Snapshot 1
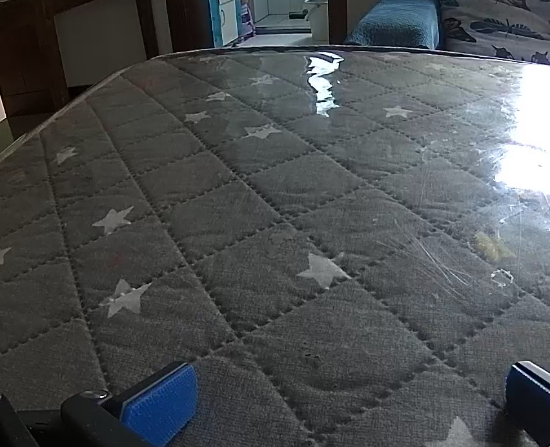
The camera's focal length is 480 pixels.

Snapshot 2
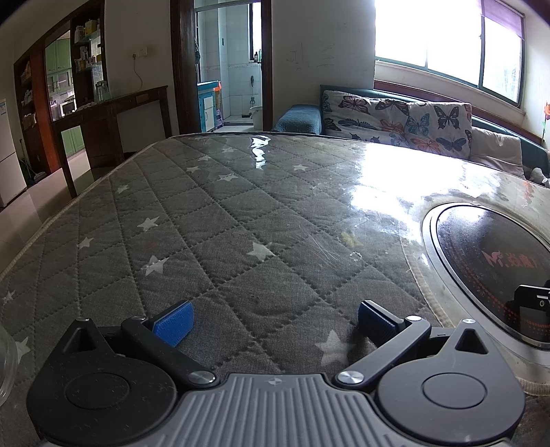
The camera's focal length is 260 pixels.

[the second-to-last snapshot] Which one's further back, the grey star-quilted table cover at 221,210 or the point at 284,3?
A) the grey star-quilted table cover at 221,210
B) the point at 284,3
B
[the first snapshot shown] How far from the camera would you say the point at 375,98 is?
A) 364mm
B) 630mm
A
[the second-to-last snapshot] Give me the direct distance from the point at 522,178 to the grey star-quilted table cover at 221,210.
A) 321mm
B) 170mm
B
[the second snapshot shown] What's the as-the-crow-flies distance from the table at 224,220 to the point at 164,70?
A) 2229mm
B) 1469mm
A
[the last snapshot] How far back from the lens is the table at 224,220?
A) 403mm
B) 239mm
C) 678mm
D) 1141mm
B
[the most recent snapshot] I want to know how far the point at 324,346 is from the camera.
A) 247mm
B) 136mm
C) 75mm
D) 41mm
B
